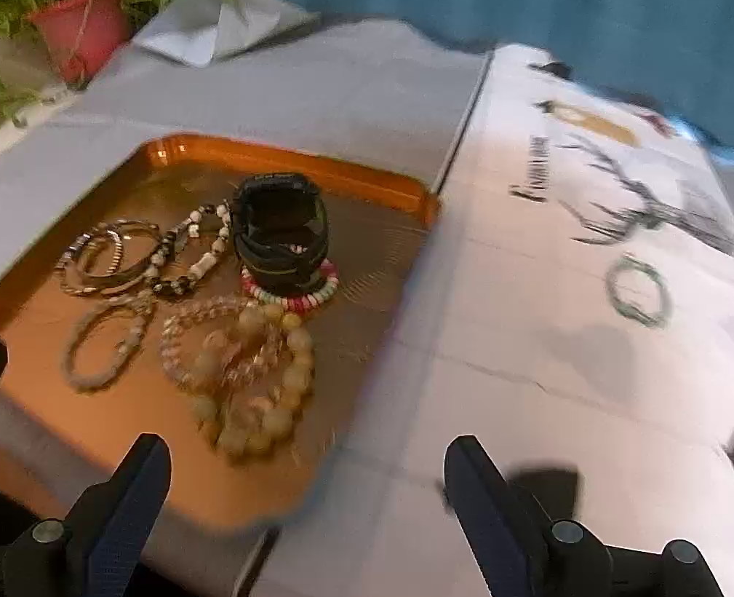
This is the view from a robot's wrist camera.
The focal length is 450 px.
How far off is the point at 391,448 from the point at 65,434?
A) 8.3 cm
B) 11.6 cm
C) 16.2 cm
D) 22.7 cm
Answer: C) 16.2 cm
Depth-wise, the point at 288,152 or the point at 260,88: which comes first?
A) the point at 260,88
B) the point at 288,152
Answer: B) the point at 288,152
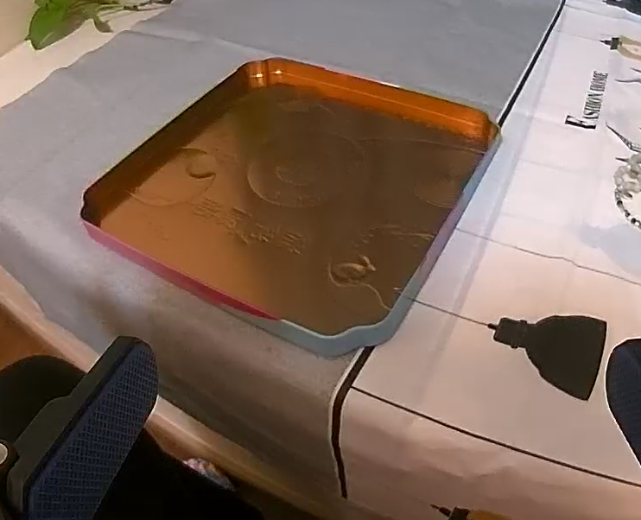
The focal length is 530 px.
How far off is the point at 48,423 from the point at 257,221?
A) 4.0 cm
B) 7.7 cm
C) 14.9 cm
D) 28.7 cm
Answer: D) 28.7 cm
Depth-wise, the point at 446,460 or the point at 48,423: which comes first?
A) the point at 48,423
B) the point at 446,460
Answer: A) the point at 48,423
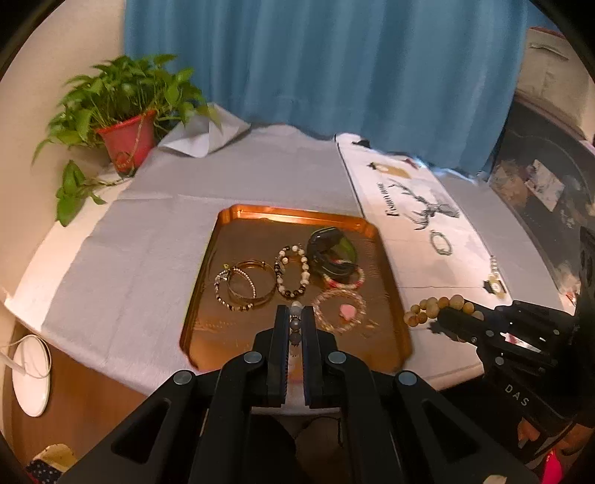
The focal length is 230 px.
How far off is the point at 275,142 from the point at 420,221?
A) 42.8 cm
B) 83.4 cm
Answer: A) 42.8 cm
Depth-wise, the point at 202,141 or the point at 251,277: which comes first?
A) the point at 202,141
B) the point at 251,277
Answer: B) the point at 251,277
